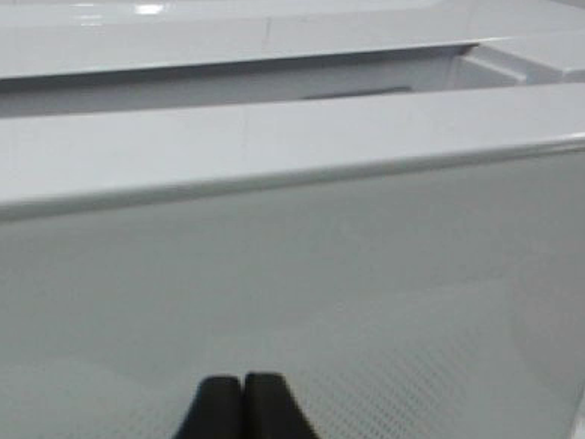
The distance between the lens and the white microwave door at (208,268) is 115 millimeters.
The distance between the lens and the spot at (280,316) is 126 millimeters.
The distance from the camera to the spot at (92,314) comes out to 108 millimeters.
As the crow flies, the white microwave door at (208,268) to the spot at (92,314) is 19 millimeters.
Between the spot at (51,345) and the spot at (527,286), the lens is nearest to the spot at (51,345).
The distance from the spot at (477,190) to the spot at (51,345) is 79 millimeters.
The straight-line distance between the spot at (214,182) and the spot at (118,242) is 17 millimeters.
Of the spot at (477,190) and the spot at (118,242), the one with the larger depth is the spot at (477,190).
